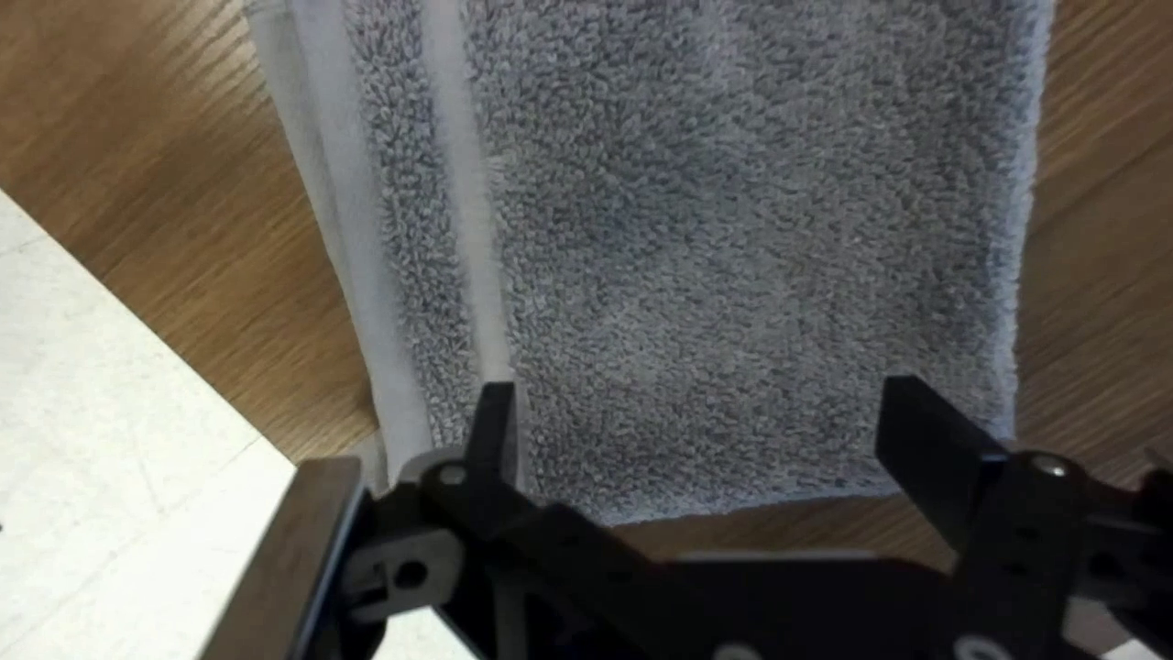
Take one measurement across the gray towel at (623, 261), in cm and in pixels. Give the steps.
Real span ≈ 17.5 cm
Edges: (335, 261), (1019, 261)
Span in the image = 1019 − 335 = 684 px
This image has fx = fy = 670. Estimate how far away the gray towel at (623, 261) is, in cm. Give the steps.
Depth = focal length × real span ÷ span in the image = 670 × 17.5 ÷ 684 = 17.1 cm
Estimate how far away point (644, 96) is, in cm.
15.7
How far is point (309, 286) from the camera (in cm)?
18.4
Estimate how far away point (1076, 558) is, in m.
0.088
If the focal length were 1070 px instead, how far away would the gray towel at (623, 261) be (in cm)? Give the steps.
Depth = focal length × real span ÷ span in the image = 1070 × 17.5 ÷ 684 = 27.4 cm
